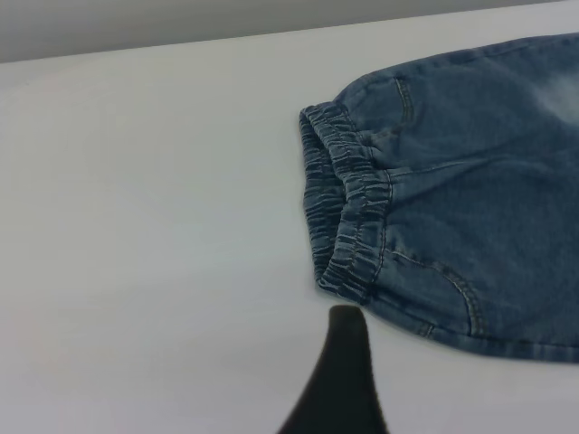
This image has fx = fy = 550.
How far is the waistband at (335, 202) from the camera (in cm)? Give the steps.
Real size ~ 8.4 cm
Edge pixels: (304, 204), (390, 200)
Size in pixels = sqrt((390 - 304)**2 + (204 - 200)**2) = 86 px
Depth = focal length * real size / size in pixels = 550 * 8.4 / 86 = 53.7 cm
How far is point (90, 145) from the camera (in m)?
0.61
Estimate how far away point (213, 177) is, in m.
0.58
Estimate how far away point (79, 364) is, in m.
0.46
